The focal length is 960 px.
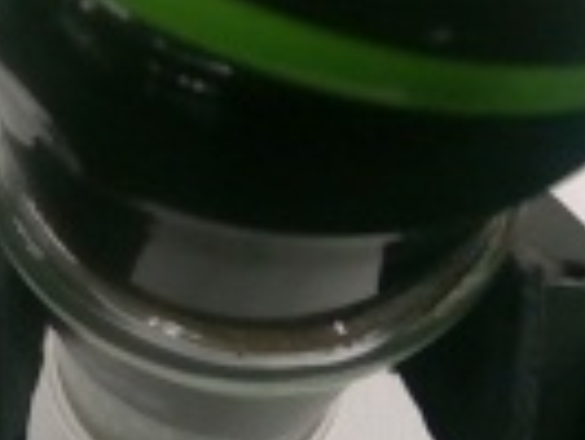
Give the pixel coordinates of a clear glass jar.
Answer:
[191, 415]

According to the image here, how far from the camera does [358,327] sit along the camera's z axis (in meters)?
0.074

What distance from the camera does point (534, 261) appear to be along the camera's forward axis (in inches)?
3.25

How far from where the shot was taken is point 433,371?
0.319 ft

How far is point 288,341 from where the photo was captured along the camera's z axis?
2.86 inches

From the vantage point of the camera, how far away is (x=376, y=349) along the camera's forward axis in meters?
0.075

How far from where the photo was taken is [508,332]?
83 millimetres
